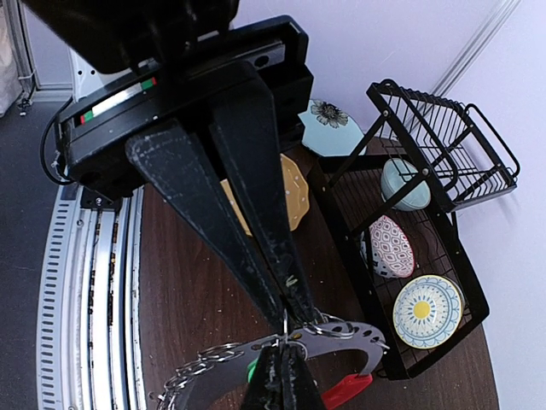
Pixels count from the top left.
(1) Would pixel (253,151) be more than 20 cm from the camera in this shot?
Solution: no
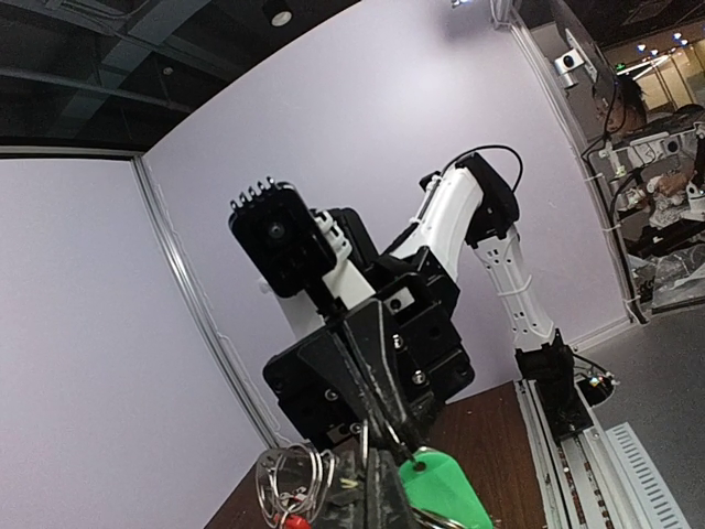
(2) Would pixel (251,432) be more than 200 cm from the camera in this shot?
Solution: no
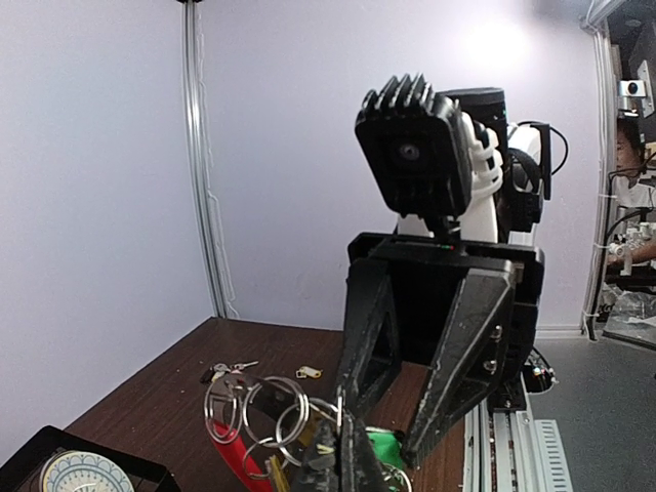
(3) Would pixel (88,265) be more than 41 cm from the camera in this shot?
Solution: yes
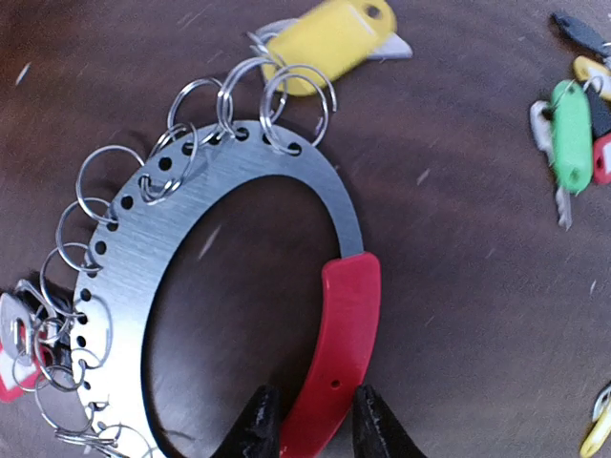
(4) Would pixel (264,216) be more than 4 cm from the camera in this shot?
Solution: yes
